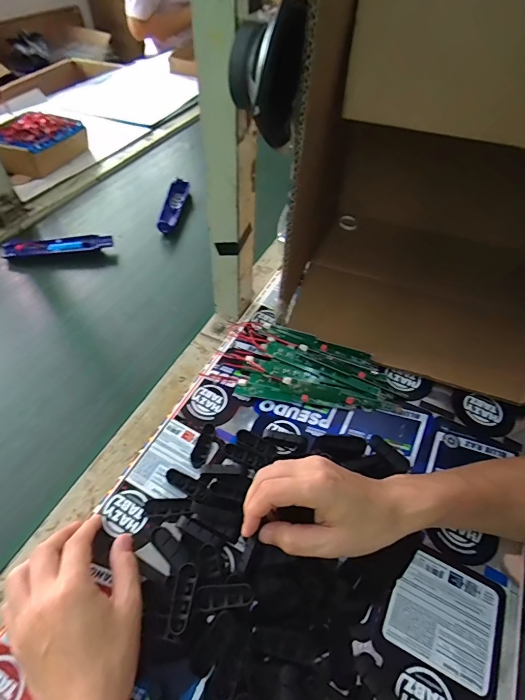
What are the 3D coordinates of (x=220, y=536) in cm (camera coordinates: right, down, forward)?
(-3.8, 17.0, 35.0)

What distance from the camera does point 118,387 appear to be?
0.491 m

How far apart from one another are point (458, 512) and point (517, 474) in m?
0.065

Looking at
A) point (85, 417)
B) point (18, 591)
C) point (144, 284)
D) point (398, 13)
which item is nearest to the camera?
point (18, 591)

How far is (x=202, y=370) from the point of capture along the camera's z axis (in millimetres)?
478

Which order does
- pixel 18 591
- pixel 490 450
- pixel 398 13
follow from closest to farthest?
pixel 18 591, pixel 398 13, pixel 490 450

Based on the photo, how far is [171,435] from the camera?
422mm

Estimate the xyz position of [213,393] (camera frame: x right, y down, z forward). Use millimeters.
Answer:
(-58, 52, 457)

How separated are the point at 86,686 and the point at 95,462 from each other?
197 mm

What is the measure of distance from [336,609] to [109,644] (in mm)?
172

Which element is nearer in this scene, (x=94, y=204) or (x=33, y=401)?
(x=33, y=401)

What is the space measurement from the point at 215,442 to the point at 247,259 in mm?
227

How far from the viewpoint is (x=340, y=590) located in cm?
31.3

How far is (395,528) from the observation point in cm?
31.0

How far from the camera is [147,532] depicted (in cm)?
35.9

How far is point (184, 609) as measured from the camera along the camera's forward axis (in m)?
0.305

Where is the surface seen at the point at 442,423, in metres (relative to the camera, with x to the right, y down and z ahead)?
(0.205, 0.084, 0.438)

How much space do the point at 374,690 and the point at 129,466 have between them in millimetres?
283

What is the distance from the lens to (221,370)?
1.567ft

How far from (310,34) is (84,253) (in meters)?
0.497

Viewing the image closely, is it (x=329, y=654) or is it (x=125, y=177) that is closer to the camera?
(x=329, y=654)

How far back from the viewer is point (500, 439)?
0.431 m

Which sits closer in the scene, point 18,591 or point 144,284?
point 18,591
